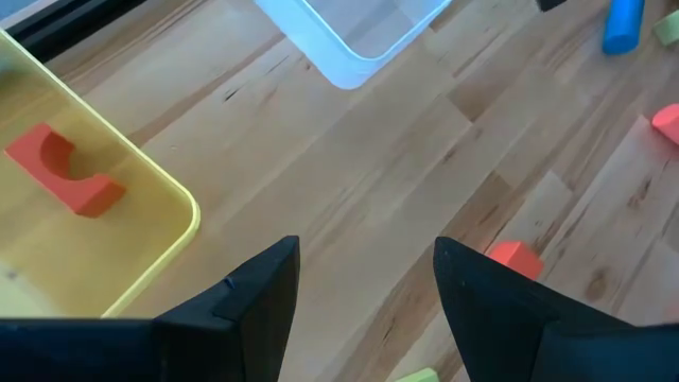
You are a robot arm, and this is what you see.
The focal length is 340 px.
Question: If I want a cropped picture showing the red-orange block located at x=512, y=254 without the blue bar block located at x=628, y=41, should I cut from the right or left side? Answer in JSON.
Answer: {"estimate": "right"}

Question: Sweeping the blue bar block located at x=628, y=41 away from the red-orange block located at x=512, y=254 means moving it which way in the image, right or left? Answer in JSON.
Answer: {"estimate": "right"}

